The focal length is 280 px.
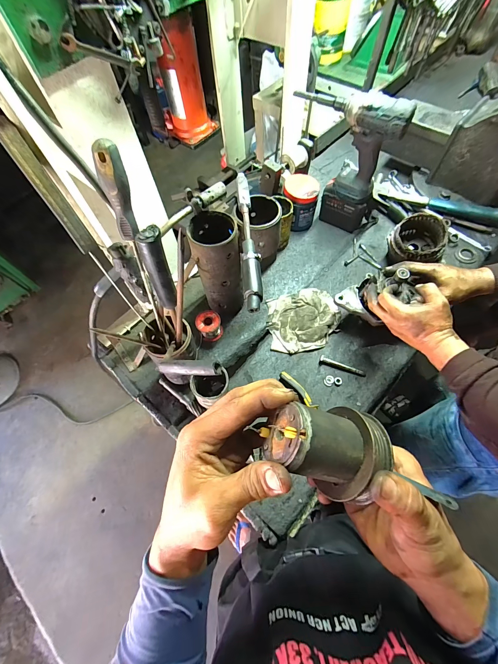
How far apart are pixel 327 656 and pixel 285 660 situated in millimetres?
38

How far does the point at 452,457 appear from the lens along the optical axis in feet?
1.95

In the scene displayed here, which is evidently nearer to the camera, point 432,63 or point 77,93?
point 77,93

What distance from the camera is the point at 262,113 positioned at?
4.470 feet

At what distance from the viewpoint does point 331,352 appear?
2.110ft

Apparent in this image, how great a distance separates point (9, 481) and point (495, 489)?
74.28 inches

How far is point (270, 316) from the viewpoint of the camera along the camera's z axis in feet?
2.21

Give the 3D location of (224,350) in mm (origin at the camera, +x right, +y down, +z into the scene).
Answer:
(-56, 43, 640)

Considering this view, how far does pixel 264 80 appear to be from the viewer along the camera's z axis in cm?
178.3

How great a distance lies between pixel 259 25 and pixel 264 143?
0.58 m

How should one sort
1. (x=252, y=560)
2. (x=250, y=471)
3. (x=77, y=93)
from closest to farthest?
(x=250, y=471)
(x=252, y=560)
(x=77, y=93)

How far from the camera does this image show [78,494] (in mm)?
1295

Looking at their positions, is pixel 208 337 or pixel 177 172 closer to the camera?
pixel 208 337

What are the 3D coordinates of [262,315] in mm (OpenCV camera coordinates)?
(33, -39, 675)

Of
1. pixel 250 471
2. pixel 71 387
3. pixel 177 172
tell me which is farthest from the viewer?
pixel 177 172

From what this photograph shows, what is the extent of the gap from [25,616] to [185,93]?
2.26 m

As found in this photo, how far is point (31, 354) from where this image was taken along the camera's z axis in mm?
1604

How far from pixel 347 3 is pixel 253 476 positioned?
188.6 cm

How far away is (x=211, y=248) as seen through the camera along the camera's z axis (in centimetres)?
48.6

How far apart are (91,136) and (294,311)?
1.731 feet

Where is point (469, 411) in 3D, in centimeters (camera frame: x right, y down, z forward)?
(33.5, 12.0, 42.6)

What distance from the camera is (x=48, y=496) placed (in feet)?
4.32

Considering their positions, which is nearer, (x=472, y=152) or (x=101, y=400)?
(x=472, y=152)
